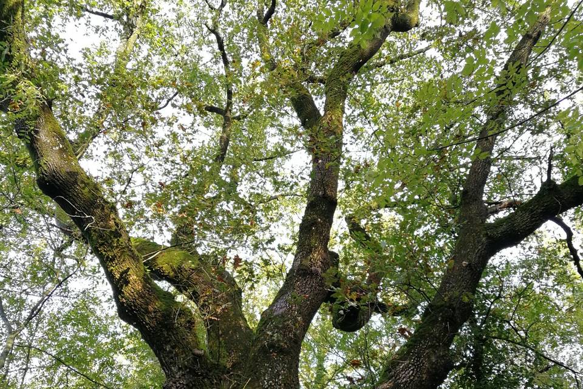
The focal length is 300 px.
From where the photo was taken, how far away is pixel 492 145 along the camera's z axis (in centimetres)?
468

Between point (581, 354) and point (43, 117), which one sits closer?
point (43, 117)

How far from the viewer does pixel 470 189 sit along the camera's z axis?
4.77 m

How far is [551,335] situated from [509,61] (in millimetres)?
5381

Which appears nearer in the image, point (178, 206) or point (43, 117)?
point (43, 117)

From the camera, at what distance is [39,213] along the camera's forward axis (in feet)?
18.1

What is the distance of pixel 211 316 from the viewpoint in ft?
11.8

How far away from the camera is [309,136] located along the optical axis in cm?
471

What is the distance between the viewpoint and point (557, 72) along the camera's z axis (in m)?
4.56

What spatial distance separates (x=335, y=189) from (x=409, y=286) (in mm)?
1770

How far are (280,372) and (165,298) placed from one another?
1.56m

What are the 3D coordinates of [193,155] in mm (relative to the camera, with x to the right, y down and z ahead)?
(-2244, -882, 6965)

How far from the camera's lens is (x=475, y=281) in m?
3.83

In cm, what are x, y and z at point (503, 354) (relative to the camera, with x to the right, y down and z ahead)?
(302, 228, 434)

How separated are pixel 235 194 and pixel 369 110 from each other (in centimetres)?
325

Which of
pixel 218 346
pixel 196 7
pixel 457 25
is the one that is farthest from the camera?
pixel 196 7

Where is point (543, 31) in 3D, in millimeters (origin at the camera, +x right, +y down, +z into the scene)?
(3870, -2498, 4680)

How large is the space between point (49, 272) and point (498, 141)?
879 cm

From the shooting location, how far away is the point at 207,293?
390 centimetres

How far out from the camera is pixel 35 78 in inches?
148

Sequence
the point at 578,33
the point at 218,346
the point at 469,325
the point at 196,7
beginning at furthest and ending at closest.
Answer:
the point at 196,7
the point at 469,325
the point at 218,346
the point at 578,33

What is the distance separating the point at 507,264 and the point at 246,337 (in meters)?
4.83
